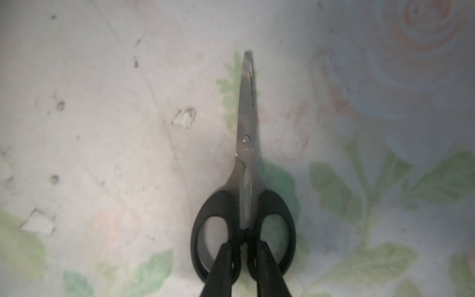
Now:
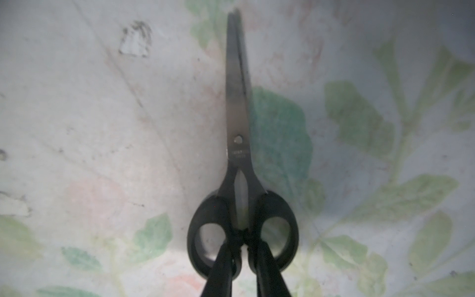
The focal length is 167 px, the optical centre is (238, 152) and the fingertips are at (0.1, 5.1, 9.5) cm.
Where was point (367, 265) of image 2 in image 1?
out of view
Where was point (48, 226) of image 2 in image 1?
[63, 247]
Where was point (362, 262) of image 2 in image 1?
out of view
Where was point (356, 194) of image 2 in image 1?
[334, 253]
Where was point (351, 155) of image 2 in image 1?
[330, 218]
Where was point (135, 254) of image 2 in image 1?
[132, 288]
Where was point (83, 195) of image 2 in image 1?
[106, 222]
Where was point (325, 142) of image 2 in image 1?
[309, 205]
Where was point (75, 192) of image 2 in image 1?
[100, 219]
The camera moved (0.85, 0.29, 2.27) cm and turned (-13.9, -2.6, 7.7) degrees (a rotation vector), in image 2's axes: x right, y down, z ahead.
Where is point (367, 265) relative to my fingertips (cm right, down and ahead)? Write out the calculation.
Match in image 1: out of view, so can't triangulate
Estimated depth ≈ 10.7 cm
Right of the camera ≈ 8.3 cm
Down from the camera ≈ 6.7 cm
From the fingertips = (right, down, depth) − fingertips = (8.3, 6.7, 10.7) − (0.1, 5.1, 9.5) = (8.2, 1.6, 1.2) cm
Between the fingers? no
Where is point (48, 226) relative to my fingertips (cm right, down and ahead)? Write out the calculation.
Match in image 1: (63, 247)
Lens distortion: small
Corrected for the turn = (63, 247) rotated by (13.9, 2.6, -7.7) degrees = (105, 215)
Parallax in x = 105 − 48 = 57 px
Pixels from centre = 105 − 238 = -133 px
Depth = (focal length × move right − pixels from centre × move ahead) / parallax = (167 × 0.85 − (-133) × 2.27) / 57 = (141.95 − (-301.91)) / 57 = 443.86 / 57 = 7.8 cm
Right of the camera ≈ -8.9 cm
Down from the camera ≈ 3.2 cm
From the fingertips = (right, down, depth) − fingertips = (-8.9, 3.2, 7.8) − (0.1, 5.1, 9.5) = (-9.0, -1.9, -1.7) cm
Between the fingers? no
